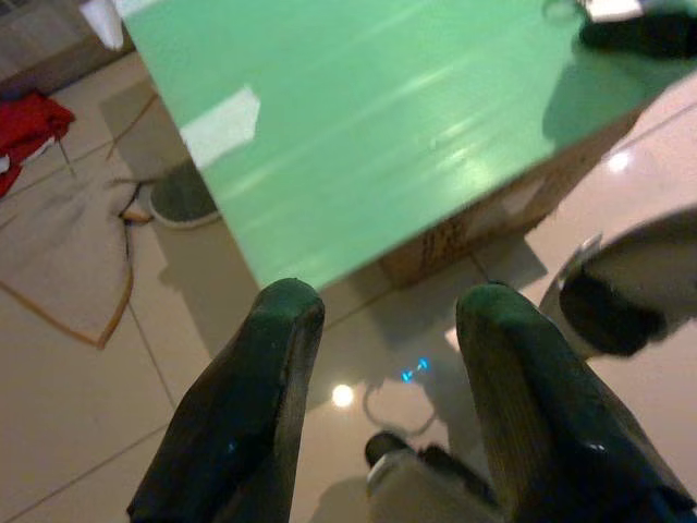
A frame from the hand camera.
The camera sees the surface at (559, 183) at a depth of 560 millimeters.
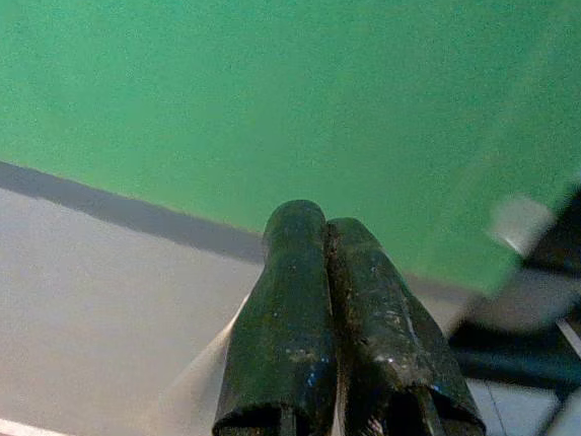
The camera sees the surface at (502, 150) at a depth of 300 millimeters.
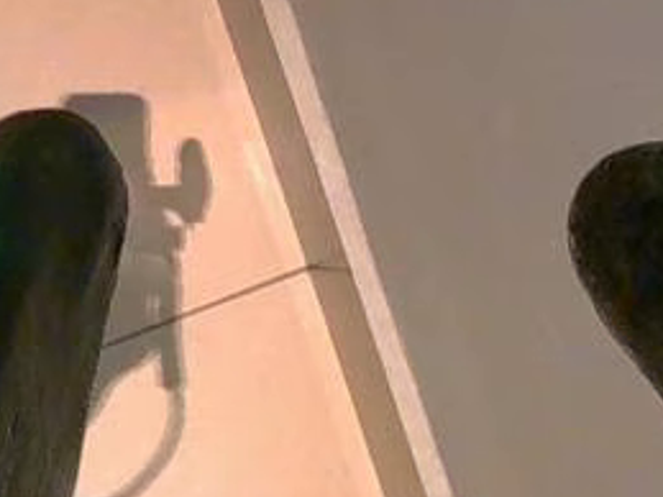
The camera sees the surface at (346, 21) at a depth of 667 millimeters.
